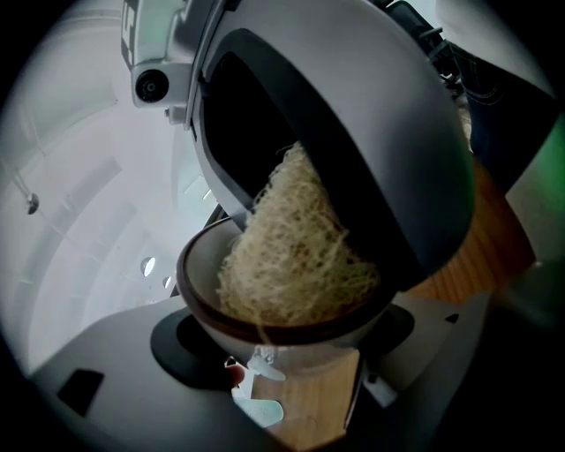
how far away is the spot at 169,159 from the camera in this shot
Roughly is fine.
Around 1.6m.
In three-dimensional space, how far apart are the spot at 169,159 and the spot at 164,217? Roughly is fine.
Around 1.7m.
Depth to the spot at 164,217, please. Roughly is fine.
Around 2.6m.
